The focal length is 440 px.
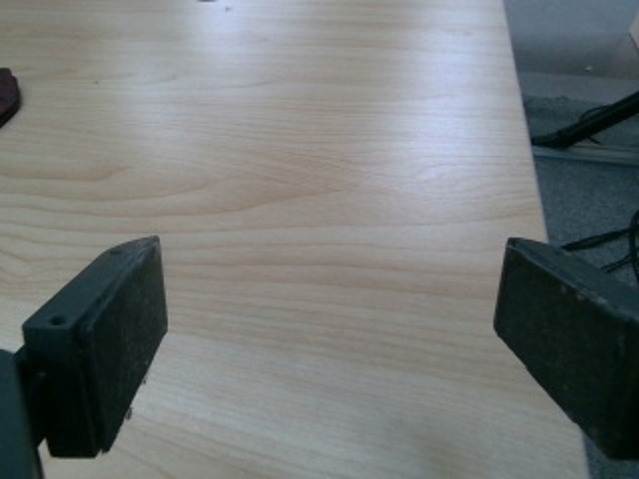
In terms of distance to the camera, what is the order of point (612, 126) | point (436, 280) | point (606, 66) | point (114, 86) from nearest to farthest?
1. point (436, 280)
2. point (114, 86)
3. point (612, 126)
4. point (606, 66)

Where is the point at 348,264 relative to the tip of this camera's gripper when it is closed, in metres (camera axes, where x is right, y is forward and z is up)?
(0.008, 0.057, -0.003)

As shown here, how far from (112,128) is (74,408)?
21.5 cm

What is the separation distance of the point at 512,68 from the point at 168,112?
0.21m

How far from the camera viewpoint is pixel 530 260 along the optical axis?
87 mm

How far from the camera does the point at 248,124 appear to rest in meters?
0.24

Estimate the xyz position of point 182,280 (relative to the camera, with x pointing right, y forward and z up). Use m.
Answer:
(-0.053, 0.167, -0.016)

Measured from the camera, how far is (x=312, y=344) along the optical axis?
0.15 metres

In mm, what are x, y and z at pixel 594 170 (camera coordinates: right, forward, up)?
(712, 1160, 179)

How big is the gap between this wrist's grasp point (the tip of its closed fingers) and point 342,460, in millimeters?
56

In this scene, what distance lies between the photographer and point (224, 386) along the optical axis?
13.8cm

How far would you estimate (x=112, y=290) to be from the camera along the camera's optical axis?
0.07m

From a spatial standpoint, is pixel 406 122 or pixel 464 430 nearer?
pixel 464 430

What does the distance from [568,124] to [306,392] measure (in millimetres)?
1455

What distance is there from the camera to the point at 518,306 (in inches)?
3.59

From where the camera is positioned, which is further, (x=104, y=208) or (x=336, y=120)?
(x=336, y=120)

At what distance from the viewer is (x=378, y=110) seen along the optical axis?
0.795 feet

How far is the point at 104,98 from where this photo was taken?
264mm

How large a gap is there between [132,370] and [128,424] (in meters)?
0.07

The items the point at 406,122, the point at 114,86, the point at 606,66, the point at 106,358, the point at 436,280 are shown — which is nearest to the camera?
the point at 106,358

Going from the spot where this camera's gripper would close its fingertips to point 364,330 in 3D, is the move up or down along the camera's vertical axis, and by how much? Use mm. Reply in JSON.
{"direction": "down", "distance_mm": 25}

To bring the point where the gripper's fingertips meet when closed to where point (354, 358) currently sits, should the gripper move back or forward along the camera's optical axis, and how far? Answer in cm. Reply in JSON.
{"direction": "forward", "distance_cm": 3.0}

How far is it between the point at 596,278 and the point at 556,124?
145.5 cm

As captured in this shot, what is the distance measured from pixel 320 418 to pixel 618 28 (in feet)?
7.09

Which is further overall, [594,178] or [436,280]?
[594,178]

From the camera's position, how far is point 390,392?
0.14 m

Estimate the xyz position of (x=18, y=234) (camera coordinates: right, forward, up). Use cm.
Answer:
(-13.5, 18.7, 0.2)
